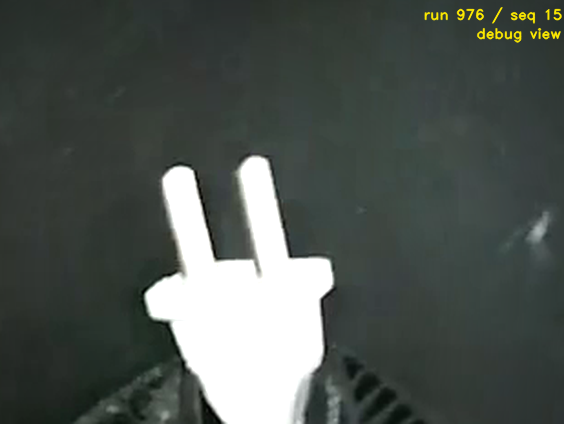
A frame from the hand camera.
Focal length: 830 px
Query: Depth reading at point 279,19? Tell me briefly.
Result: Approximately 16.4 cm.
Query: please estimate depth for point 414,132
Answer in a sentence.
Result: It's about 16.2 cm away.
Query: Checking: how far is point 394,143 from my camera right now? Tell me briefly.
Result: 16.0 cm, roughly.
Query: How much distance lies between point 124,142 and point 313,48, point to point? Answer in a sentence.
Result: I'd say 4.1 cm.
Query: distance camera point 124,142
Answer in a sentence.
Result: It's about 16.1 cm away.
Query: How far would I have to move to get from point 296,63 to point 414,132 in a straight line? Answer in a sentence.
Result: I get 2.7 cm.
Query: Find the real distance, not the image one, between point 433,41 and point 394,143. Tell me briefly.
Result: Around 2.3 cm, point to point.
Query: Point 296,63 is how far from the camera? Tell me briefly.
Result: Looks like 16.3 cm.
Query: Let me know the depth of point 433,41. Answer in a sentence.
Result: Its depth is about 16.6 cm.
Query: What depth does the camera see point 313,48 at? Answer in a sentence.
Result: I'd estimate 16.3 cm.
